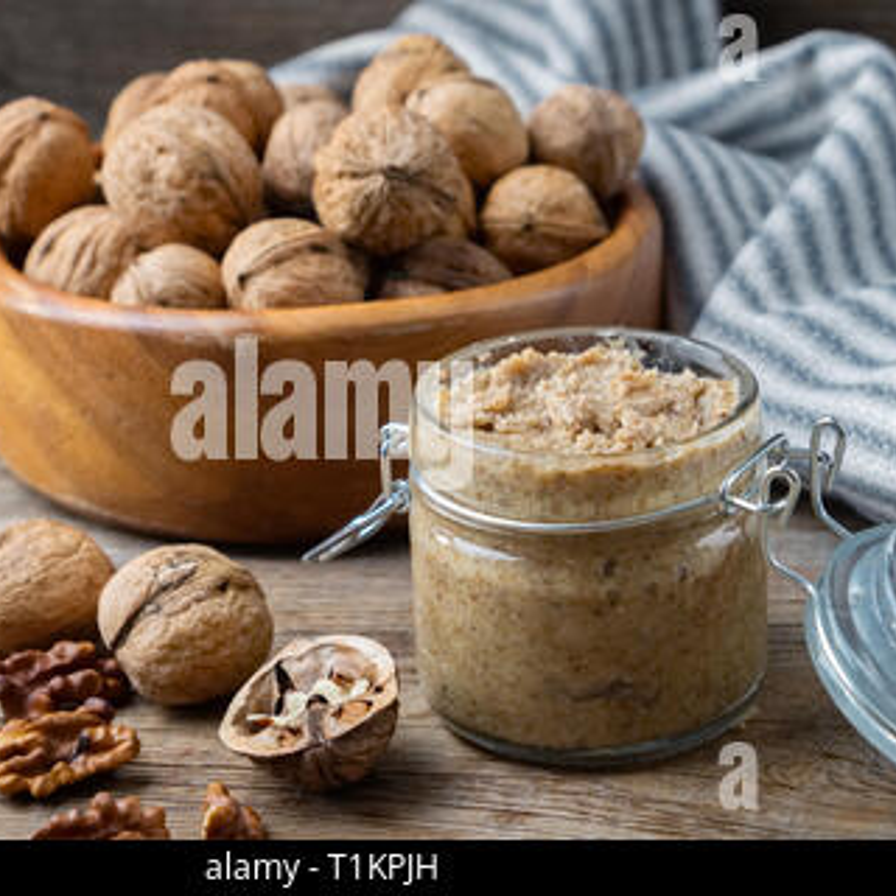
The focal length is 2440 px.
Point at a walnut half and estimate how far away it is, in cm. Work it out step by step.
Pixel: (317, 712)
Opposite edges: (228, 746), (396, 679)
Size in pixels = sqrt((396 - 228)**2 + (746 - 679)**2) = 181 px
Physical size ~ 3.9 cm
Depth = focal length * physical size / size in pixels = 2440 * 3.9 / 181 = 52.6 cm
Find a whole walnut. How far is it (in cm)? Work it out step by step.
Pixel: (186, 623)
Opposite edges: (102, 600), (267, 645)
Size in pixels = sqrt((267 - 102)**2 + (645 - 600)**2) = 171 px
Physical size ~ 3.9 cm
Depth = focal length * physical size / size in pixels = 2440 * 3.9 / 171 = 55.6 cm
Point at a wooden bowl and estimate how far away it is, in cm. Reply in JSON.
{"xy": [130, 359], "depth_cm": 61.7}
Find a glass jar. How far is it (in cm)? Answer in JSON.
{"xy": [653, 583], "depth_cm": 51.4}
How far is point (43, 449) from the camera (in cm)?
64.7
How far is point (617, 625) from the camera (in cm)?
51.5
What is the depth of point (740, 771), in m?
0.52
